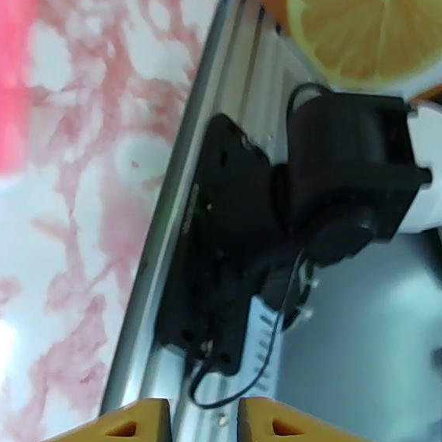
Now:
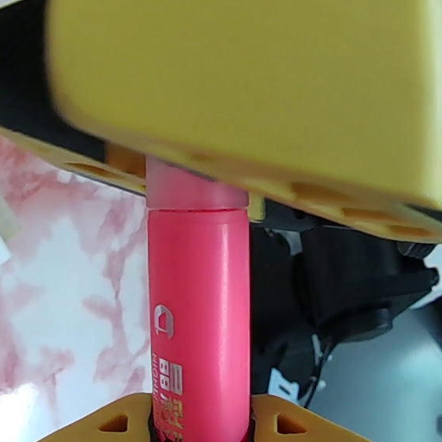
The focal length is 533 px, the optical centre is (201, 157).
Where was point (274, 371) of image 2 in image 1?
[255, 299]
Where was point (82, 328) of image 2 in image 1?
[30, 252]
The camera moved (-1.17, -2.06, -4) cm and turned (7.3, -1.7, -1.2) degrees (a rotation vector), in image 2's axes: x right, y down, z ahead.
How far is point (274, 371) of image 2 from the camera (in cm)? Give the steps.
Same point in image 1: (255, 299)
Lens distortion: too large to triangulate
Depth by eye ≈ 39.7 cm
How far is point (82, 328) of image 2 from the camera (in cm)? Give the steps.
Same point in image 1: (30, 252)
Lens distortion: too large to triangulate
Depth by eye ≈ 29.3 cm
